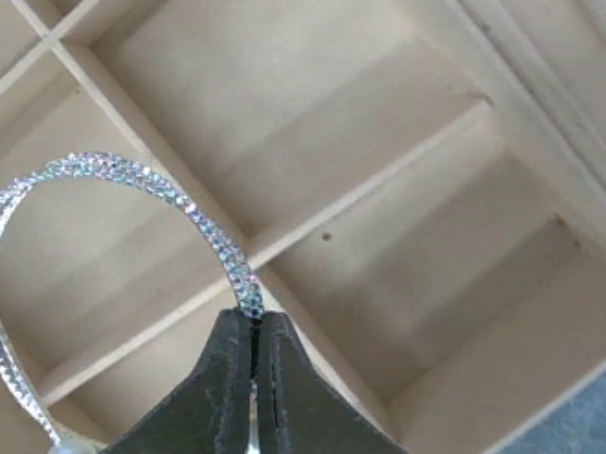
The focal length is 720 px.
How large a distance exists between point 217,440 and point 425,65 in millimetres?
162

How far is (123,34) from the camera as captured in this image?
21.3 cm

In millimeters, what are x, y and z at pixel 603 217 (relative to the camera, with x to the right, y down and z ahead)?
(75, -2, 183)

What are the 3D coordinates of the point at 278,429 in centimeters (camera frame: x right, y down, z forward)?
(-0.3, 2.4, 8.6)

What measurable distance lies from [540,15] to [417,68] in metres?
0.057

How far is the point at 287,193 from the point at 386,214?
32 mm

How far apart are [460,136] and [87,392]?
0.480 ft

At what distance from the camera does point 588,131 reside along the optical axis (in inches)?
6.74

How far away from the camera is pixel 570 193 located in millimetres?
198

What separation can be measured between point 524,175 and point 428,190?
3.0 cm

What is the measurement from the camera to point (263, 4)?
21.4 centimetres

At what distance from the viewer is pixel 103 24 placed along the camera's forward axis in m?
0.204

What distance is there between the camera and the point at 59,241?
0.739 ft

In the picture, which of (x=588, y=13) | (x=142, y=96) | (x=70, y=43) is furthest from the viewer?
(x=142, y=96)

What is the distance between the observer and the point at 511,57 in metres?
0.168

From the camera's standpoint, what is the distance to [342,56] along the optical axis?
218 mm

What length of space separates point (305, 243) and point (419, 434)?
2.62 inches

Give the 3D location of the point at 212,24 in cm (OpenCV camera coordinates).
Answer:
(-2.7, -6.1, 21.5)

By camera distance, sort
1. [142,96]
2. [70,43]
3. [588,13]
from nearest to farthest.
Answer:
[588,13] < [70,43] < [142,96]

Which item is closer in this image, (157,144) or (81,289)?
(157,144)

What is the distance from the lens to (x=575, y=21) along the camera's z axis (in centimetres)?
16.5

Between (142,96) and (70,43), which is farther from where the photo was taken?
(142,96)

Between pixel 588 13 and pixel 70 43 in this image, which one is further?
pixel 70 43
